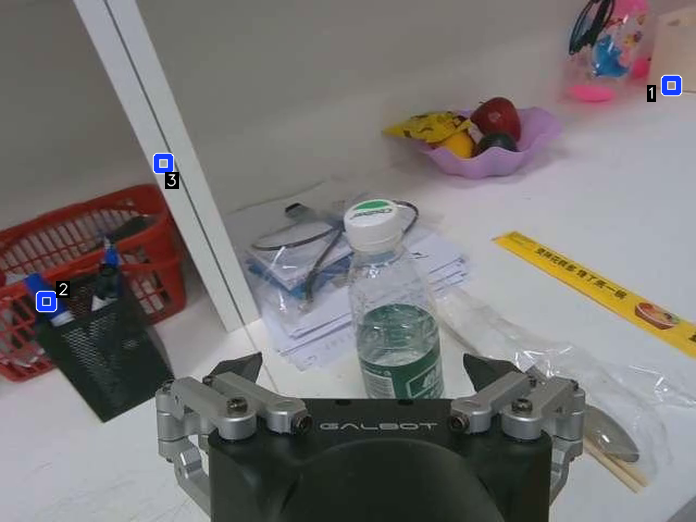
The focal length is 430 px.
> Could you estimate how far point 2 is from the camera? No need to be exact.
37 cm
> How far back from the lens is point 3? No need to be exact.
35 cm
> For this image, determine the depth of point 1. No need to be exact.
79 cm
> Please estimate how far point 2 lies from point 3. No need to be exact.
16 cm
